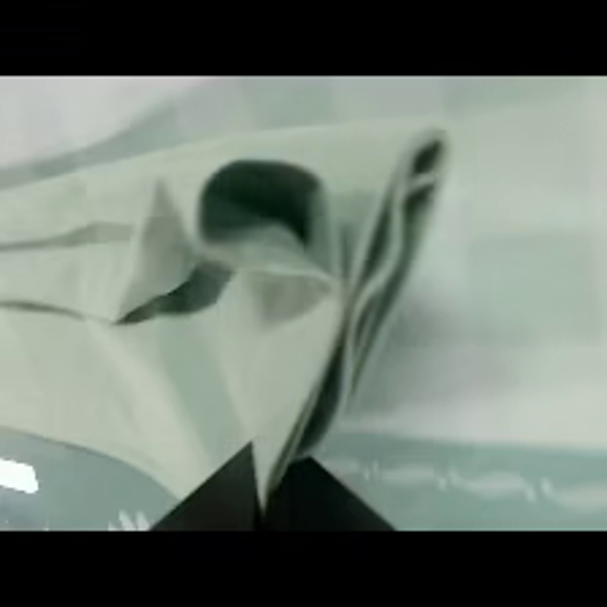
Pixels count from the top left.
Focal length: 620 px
(1) Does the point at 359,445 sit beyond the 20 centimetres mark from the camera?
A. Yes B. No
Solution: A
(2) Depth estimate for the point at 396,494, please.
A. 28.0 centimetres B. 15.0 centimetres
Solution: A
(3) From the camera, how far is the point at 445,383?
A. 24.7 centimetres B. 38.6 centimetres
Solution: A
(4) Distance of the point at 505,421 from the lens?
A. 23.8 centimetres B. 56.3 centimetres C. 36.6 centimetres
Solution: A
